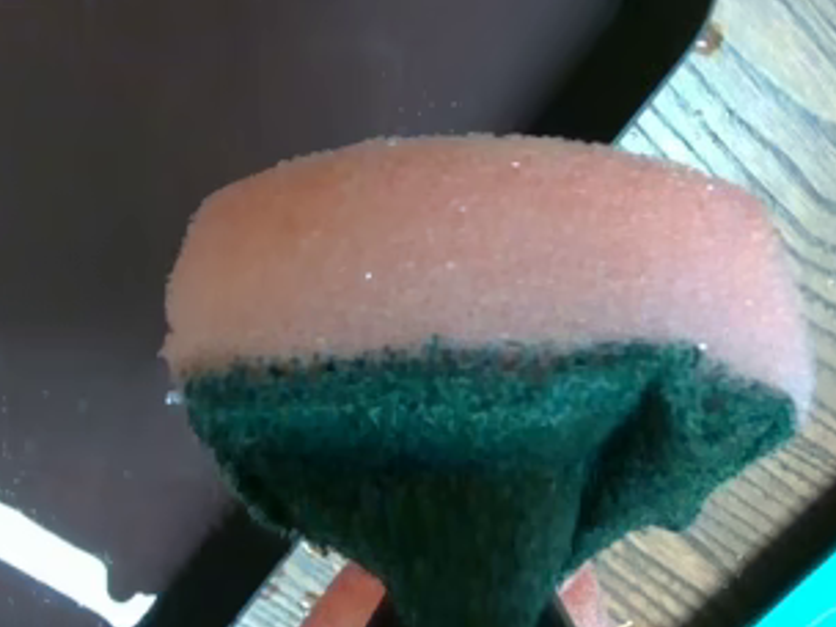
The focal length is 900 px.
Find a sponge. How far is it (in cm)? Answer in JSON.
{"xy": [485, 347], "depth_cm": 6.6}
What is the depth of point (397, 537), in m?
0.070
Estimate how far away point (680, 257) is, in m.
0.074
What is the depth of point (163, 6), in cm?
19.8
